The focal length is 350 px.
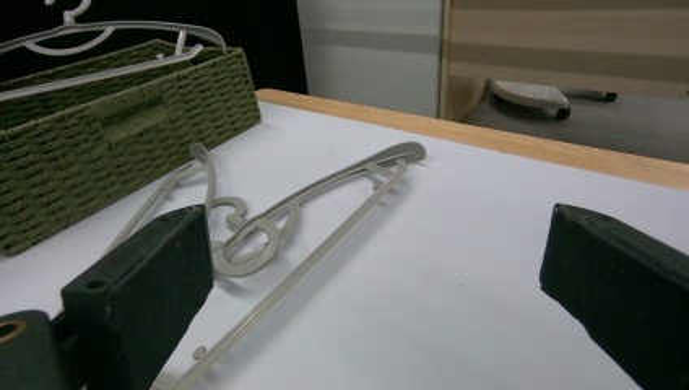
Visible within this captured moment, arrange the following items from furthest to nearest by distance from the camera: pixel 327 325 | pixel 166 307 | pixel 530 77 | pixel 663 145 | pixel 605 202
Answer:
pixel 663 145, pixel 530 77, pixel 605 202, pixel 327 325, pixel 166 307

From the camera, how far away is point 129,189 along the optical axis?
45.3 cm

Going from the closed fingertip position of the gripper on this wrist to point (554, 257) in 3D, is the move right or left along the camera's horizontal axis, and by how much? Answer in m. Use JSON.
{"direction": "right", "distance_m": 0.045}

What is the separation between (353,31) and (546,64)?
80.9cm

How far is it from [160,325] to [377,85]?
170.8 centimetres

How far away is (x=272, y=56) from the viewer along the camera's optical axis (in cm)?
156.3

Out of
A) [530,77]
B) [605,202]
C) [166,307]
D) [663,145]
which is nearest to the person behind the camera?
[166,307]

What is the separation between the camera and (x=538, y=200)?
1.187 ft

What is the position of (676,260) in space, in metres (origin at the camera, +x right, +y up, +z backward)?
(0.063, -0.012, -0.066)

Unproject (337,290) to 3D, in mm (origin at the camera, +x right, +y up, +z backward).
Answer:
(-6, -81, -299)

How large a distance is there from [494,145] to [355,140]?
0.192 m

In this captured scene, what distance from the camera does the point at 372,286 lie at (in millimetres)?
298

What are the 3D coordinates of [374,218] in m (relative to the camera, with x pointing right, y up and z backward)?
(0.032, -0.025, -0.367)

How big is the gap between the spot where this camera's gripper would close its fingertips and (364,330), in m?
0.181

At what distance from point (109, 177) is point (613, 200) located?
56.3 centimetres

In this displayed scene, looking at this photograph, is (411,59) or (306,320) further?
(411,59)

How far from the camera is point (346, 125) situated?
55.2 centimetres

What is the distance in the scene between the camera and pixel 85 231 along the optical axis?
402 mm

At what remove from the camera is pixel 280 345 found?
26.3cm

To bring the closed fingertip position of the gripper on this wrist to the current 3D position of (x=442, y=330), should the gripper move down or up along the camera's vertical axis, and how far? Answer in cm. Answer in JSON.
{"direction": "down", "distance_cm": 9.3}

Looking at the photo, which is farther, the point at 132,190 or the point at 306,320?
the point at 132,190

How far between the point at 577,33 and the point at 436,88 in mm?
532

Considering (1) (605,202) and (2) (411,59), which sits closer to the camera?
(1) (605,202)

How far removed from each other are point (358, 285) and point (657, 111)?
206.1cm

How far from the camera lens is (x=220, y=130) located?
0.539 meters

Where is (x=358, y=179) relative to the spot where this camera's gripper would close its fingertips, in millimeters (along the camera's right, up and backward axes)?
(9, 25, -317)

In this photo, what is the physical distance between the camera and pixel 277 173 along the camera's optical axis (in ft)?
1.515
